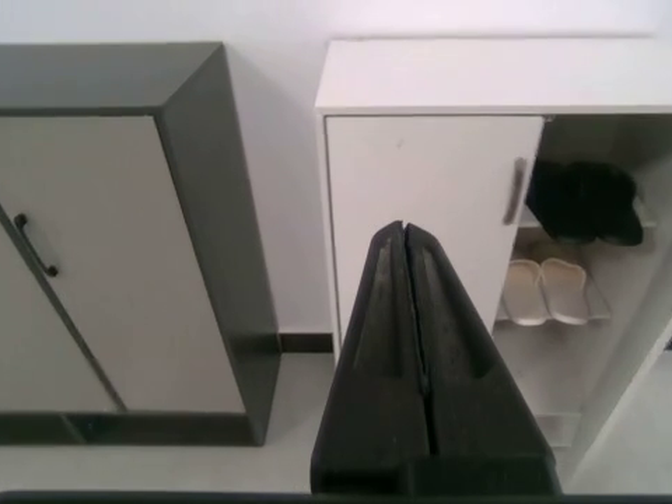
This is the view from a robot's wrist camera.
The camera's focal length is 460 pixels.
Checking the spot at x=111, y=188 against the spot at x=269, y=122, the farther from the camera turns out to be the spot at x=269, y=122.
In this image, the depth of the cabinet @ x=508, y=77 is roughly 52.1 cm.
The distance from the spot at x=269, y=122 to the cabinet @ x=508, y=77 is 38.1 cm.
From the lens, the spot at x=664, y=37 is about 65.0 cm away.
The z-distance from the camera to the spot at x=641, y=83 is 49.9 cm.
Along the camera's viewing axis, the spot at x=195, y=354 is 73.7 cm out.
